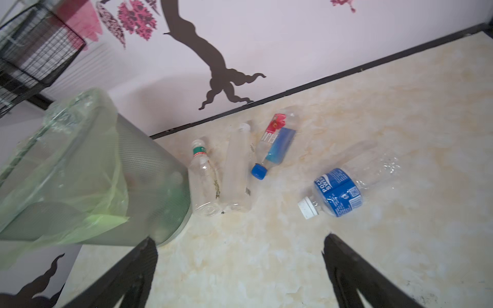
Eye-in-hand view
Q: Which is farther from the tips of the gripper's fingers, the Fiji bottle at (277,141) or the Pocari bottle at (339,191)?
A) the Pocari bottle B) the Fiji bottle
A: B
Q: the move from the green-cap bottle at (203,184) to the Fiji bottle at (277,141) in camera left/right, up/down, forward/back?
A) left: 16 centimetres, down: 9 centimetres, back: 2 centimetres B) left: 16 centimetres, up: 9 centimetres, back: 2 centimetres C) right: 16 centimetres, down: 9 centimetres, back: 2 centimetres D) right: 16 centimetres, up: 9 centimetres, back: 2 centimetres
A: D
